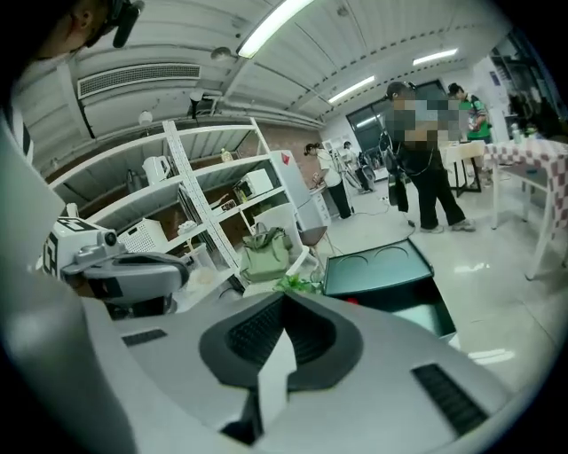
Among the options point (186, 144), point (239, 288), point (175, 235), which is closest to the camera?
point (186, 144)

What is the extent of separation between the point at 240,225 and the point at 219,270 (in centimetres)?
85.2

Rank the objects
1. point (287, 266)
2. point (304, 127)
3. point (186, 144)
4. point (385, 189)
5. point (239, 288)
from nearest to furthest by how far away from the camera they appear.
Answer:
1. point (287, 266)
2. point (186, 144)
3. point (239, 288)
4. point (385, 189)
5. point (304, 127)

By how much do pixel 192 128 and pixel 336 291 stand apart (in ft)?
7.67

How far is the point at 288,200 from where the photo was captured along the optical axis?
164.0 cm

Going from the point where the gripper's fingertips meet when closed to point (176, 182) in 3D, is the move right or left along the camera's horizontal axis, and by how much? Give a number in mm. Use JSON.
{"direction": "left", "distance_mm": 787}

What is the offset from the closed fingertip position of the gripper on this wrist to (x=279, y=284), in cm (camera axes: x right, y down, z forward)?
(-0.8, 12.2, 26.6)

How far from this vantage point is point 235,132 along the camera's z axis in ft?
4.32

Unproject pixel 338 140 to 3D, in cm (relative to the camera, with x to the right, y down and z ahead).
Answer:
(170.0, -263.0, 362.3)

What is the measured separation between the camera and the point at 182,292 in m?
0.80

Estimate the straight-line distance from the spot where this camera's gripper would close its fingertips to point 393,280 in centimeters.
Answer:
26.5

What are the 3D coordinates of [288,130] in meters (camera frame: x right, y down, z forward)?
(0.118, -2.336, 2.938)

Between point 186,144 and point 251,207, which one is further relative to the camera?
point 251,207

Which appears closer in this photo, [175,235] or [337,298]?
[337,298]

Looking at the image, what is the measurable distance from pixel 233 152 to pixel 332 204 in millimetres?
2080

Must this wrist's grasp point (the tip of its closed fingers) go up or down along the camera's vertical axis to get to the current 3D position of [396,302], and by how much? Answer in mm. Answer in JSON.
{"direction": "down", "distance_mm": 119}

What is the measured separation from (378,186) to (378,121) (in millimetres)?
1999

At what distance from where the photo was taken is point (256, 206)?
1719 millimetres

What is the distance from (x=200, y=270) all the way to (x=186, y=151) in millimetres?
1229

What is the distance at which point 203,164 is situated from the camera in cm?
151.0

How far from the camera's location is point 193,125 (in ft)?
4.65

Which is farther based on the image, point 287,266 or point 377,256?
point 287,266

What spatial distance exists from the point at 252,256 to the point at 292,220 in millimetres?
445

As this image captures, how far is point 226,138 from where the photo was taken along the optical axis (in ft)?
4.47

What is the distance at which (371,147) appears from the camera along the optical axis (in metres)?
3.28

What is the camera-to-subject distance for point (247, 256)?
42.35 inches

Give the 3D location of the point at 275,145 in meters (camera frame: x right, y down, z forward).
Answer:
(-0.174, -1.598, 2.488)
